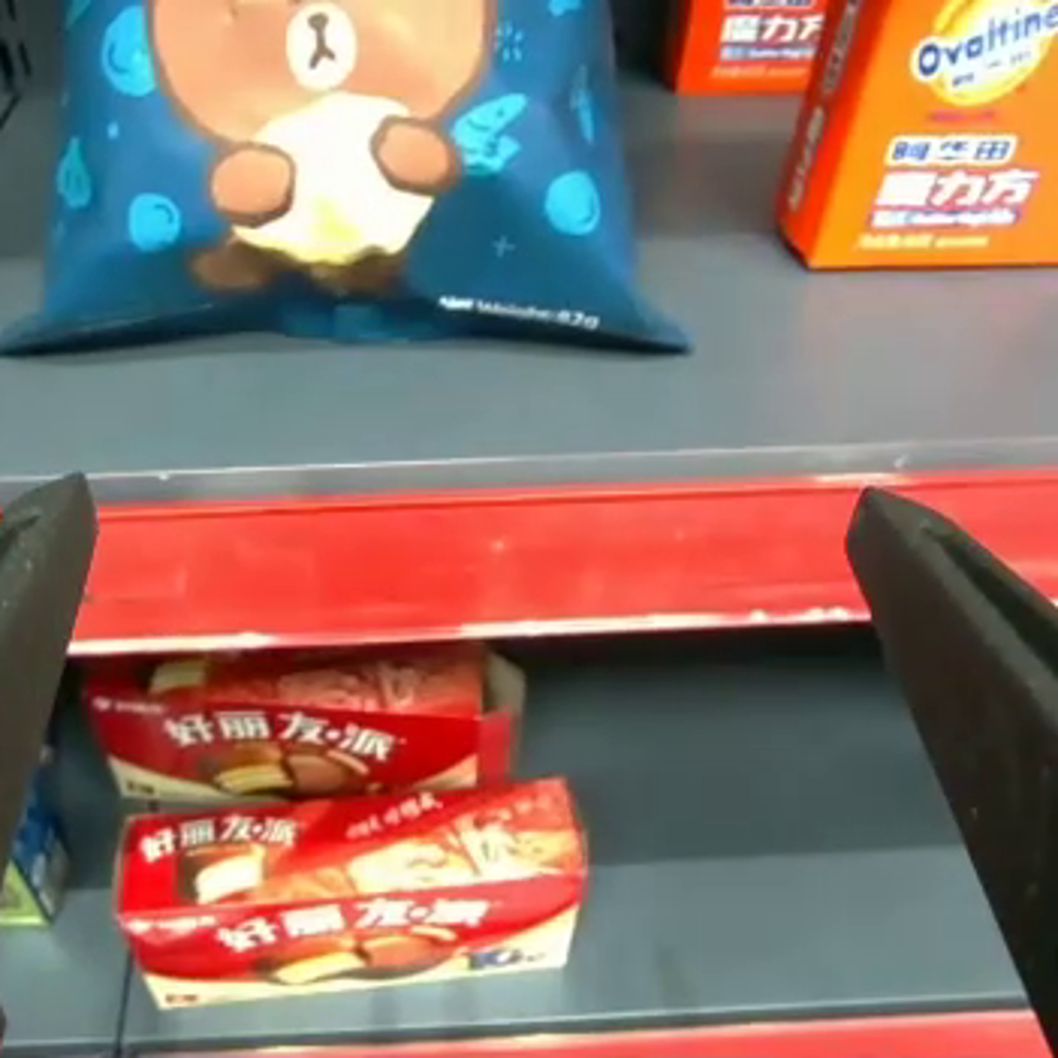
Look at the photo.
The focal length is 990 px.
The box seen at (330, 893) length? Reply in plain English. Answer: Lengthwise, the box seen at (330, 893) comes in at around 23.7 cm.
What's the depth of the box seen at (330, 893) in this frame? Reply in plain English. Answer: Looking through the camera, the box seen at (330, 893) is about 50.0 cm away.
